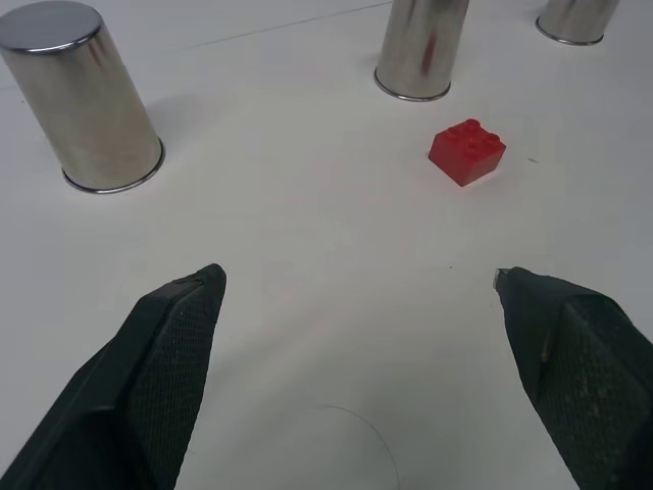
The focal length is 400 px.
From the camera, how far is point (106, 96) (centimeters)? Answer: 20.6 cm
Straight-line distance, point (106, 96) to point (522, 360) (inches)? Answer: 8.7 in
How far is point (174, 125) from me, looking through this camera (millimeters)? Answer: 273 mm
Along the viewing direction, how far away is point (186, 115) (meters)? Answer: 0.279 m
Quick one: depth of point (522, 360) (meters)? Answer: 0.086 m
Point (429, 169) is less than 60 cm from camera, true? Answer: yep
